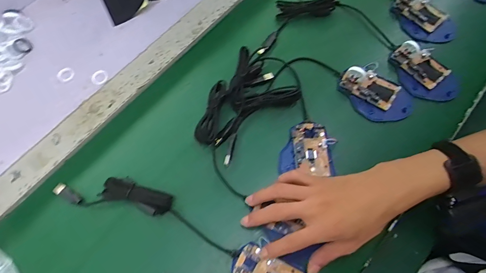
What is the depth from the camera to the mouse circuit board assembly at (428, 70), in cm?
46.5
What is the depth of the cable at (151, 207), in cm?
41.1
